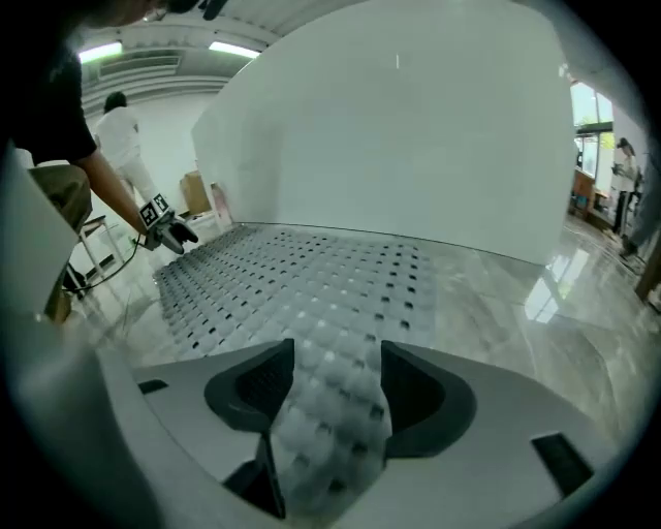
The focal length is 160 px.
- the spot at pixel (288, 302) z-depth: 7.7 inches
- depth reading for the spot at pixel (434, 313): 6.0 inches
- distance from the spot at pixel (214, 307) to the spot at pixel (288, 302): 4.7 inches
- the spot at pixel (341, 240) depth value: 13.5 inches
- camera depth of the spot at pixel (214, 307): 7.7 inches
